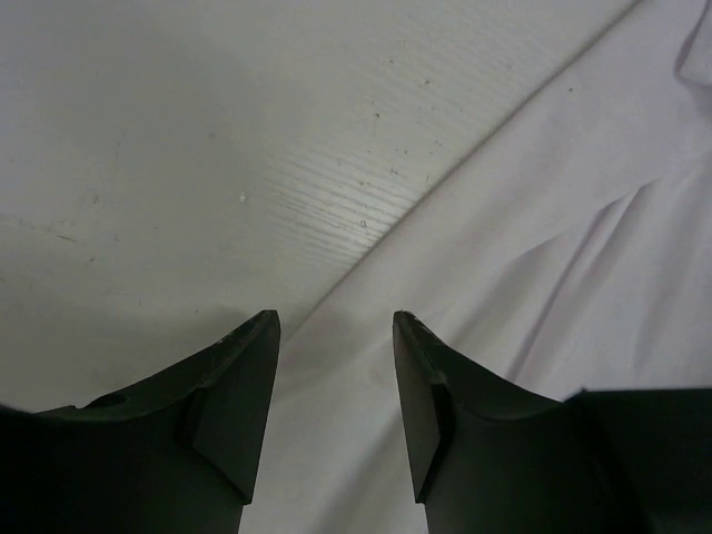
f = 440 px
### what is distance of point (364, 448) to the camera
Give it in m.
The camera is 0.187 metres from point (364, 448).

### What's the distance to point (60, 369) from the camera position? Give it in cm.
Maybe 14.9 centimetres.

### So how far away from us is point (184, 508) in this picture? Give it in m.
It's 0.072 metres away.

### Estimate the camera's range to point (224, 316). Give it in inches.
That's 6.5 inches.

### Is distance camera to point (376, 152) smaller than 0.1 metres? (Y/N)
N.

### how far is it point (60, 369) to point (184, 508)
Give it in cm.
roughly 10.5 centimetres

